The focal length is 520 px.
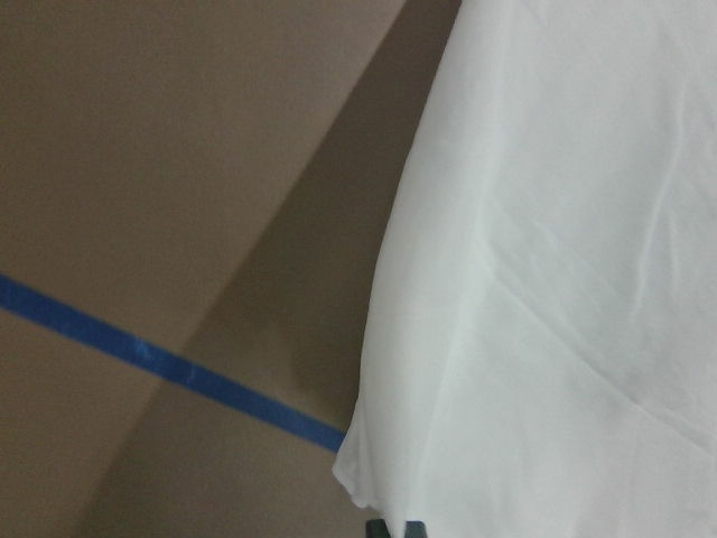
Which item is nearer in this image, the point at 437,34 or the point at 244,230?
the point at 244,230

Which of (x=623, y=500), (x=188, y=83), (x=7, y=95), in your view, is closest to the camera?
(x=7, y=95)

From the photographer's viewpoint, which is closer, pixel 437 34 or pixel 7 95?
pixel 7 95

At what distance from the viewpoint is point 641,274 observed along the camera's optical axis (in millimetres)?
292

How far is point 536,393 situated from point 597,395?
4.1 centimetres

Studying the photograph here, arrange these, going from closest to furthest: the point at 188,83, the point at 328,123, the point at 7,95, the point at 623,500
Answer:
the point at 7,95, the point at 188,83, the point at 328,123, the point at 623,500

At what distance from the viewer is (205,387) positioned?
20.8cm

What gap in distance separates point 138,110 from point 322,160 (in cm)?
7.4

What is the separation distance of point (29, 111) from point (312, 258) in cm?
11.5

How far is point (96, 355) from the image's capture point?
0.19 m

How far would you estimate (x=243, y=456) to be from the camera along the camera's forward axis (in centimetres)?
21.5

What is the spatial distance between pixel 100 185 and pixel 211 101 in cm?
5.2

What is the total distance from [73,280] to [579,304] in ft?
0.76

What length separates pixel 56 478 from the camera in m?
0.19

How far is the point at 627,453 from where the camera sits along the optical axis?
0.28 meters

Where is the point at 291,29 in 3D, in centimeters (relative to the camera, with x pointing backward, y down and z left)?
(-21.4, -10.0, 2.8)

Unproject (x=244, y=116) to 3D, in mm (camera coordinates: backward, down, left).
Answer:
(-208, -62, 46)

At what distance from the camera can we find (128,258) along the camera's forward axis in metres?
0.19

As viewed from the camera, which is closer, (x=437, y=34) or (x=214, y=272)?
(x=214, y=272)

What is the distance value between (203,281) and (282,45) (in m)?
0.10

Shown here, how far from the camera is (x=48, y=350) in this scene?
0.600 feet

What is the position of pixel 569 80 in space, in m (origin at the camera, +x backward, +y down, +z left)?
(-0.268, -0.099, -0.108)

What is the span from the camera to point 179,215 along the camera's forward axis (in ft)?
0.66
